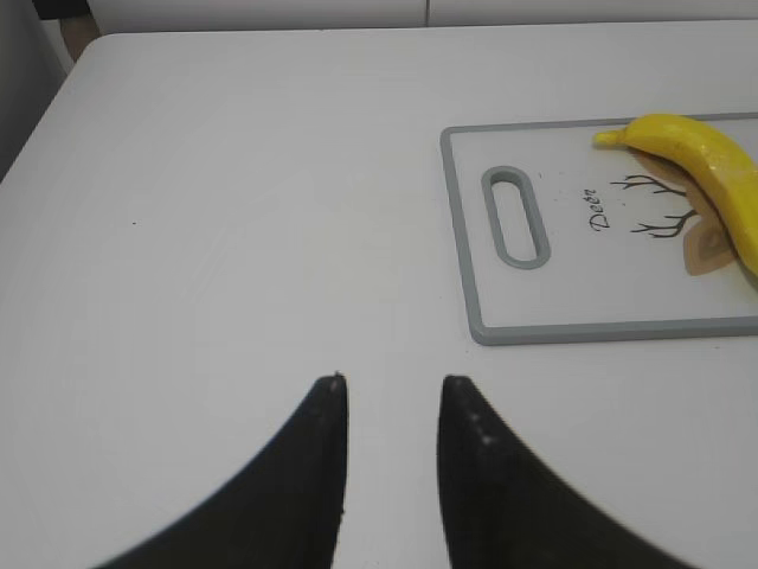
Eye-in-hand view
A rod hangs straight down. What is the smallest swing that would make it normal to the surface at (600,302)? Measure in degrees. 1
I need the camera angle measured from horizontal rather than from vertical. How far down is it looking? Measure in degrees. 52
